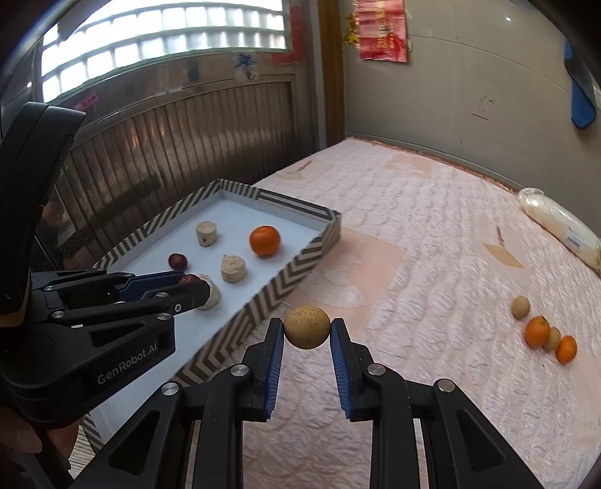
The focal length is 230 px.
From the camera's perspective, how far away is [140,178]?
333 mm

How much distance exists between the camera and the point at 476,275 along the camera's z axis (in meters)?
0.216

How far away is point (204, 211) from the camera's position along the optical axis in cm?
33.8

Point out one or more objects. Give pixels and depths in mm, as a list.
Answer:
- tan round fruit (307, 326): 112 mm
- quilt (432, 263): 235 mm

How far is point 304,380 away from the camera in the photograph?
0.519 ft

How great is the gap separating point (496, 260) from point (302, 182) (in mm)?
336

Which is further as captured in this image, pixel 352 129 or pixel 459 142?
pixel 352 129

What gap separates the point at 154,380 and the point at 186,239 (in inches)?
7.68

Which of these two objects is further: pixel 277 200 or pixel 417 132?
pixel 417 132

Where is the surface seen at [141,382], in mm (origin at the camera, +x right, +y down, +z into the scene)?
(-143, 103, 152)

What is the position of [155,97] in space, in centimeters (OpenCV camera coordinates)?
(-26.3, -30.4, 26.9)

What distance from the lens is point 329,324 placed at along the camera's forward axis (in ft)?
0.387

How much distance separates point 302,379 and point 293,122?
2.217ft

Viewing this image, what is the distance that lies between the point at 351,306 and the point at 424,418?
0.470ft

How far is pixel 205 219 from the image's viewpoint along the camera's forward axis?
0.322m

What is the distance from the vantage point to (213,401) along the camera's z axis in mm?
60

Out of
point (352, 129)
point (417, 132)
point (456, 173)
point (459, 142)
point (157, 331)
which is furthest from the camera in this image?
point (352, 129)

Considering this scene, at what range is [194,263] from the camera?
256mm
